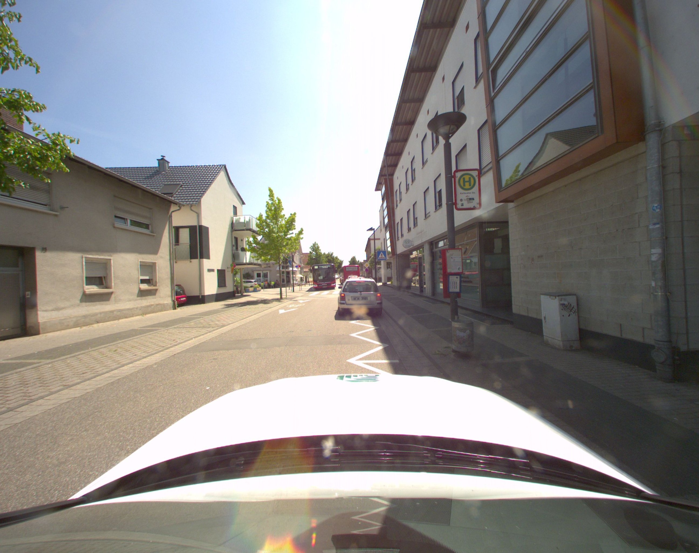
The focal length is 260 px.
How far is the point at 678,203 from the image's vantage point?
3349 mm

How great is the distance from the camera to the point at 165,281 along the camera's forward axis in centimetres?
1426

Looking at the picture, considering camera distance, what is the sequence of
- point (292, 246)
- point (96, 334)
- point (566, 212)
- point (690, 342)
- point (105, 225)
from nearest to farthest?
point (690, 342), point (566, 212), point (96, 334), point (105, 225), point (292, 246)

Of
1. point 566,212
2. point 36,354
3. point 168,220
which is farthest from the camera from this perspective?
point 168,220

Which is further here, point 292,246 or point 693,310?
point 292,246

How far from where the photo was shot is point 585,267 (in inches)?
180

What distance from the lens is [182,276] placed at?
17.9m

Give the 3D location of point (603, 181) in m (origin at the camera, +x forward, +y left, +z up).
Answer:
(4.15, -3.96, 1.47)

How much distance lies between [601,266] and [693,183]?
141cm

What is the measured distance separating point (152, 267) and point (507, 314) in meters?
16.0

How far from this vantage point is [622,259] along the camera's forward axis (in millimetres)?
3917

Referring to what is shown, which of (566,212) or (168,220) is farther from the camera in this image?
(168,220)

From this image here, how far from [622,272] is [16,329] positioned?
14.9m

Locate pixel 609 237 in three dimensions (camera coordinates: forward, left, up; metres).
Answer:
(4.11, -4.00, 0.59)

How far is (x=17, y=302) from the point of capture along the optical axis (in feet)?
26.5

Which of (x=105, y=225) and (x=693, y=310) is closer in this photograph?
(x=693, y=310)

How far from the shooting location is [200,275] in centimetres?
1792

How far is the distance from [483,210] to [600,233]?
3881 millimetres

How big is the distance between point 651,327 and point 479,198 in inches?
119

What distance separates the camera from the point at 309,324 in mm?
8392

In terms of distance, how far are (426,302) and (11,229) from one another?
48.5 ft

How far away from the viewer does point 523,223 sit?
610cm

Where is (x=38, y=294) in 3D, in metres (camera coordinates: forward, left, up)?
(8.33, 10.07, -0.62)
